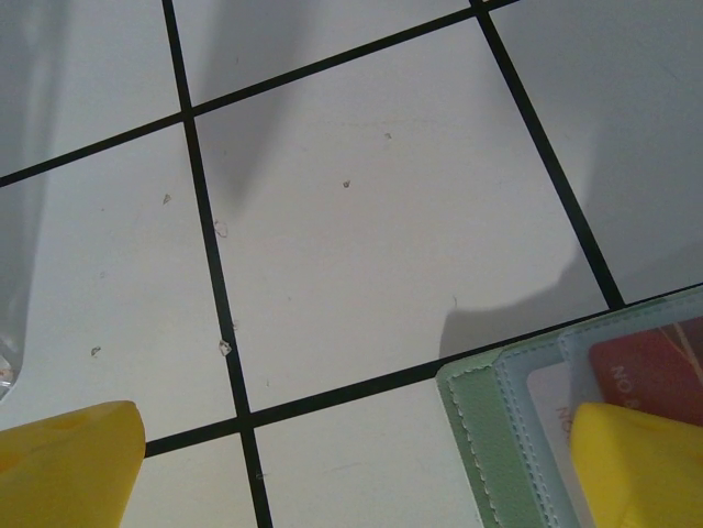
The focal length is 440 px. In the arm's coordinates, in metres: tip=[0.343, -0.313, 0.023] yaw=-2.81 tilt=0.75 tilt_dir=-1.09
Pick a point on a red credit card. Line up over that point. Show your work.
Red credit card: pixel (648, 371)
Going straight down, the gripper lands at: (365, 419)
Error right in the picture ~ 0.063 m
Error up in the picture ~ 0.011 m
Picture right, in the arm's axes = (cos(yaw), sin(yaw)) = (cos(-2.81), sin(-2.81)) = (-0.946, -0.326)
Picture up, in the arm's axes = (-sin(yaw), cos(yaw)) = (0.326, -0.946)
Move = error right * picture right + error up * picture up = 0.063 * (-0.946, -0.326) + 0.011 * (0.326, -0.946) = (-0.056, -0.031) m
New position = tip + move = (0.343, -0.313) + (-0.056, -0.031) = (0.287, -0.344) m
Length of the move = sqrt((-0.056)**2 + (-0.031)**2) = 0.064 m
Lined up already (within 0.02 m)? 0.064 >= 0.02, so no
